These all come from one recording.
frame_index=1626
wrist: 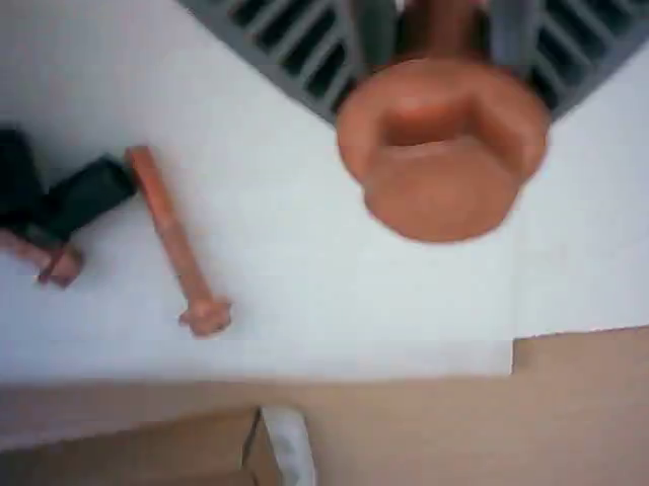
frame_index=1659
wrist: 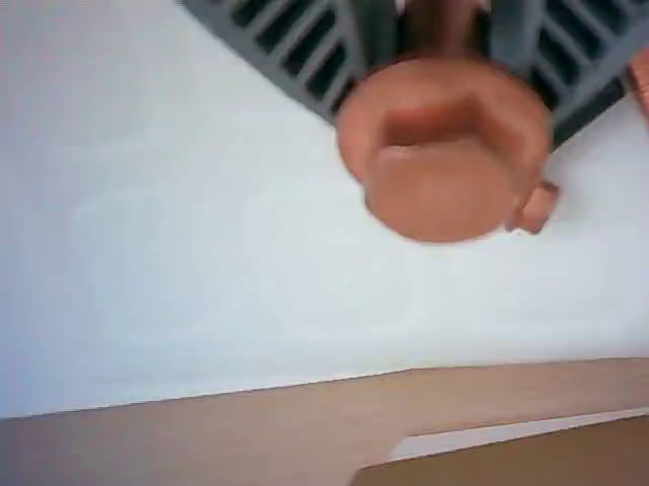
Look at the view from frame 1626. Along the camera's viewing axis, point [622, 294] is 283 millimeters out.
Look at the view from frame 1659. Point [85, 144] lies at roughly 264 millimeters from the camera.
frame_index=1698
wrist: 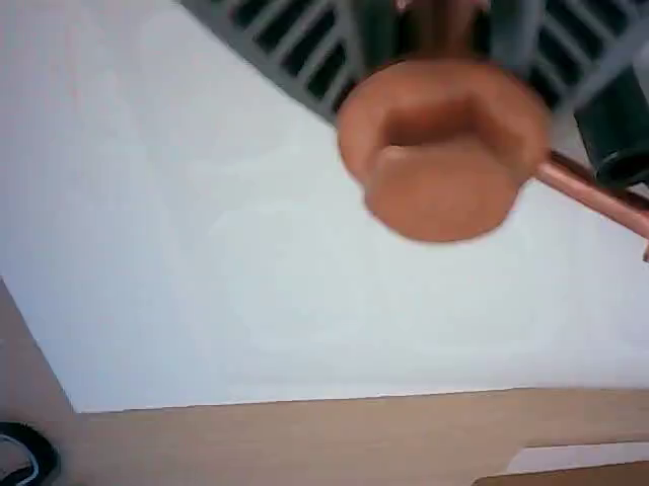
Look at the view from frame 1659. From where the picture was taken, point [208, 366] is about 242 millimeters away.
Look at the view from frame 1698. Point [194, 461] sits 217 millimeters from the camera.
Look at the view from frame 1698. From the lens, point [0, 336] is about 210 millimeters away.
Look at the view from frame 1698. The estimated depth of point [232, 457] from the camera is 219 millimeters.
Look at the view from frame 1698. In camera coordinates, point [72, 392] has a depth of 213 millimeters.
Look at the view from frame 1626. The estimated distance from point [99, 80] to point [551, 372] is 326 millimeters.
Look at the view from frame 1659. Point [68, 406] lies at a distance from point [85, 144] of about 143 millimeters.
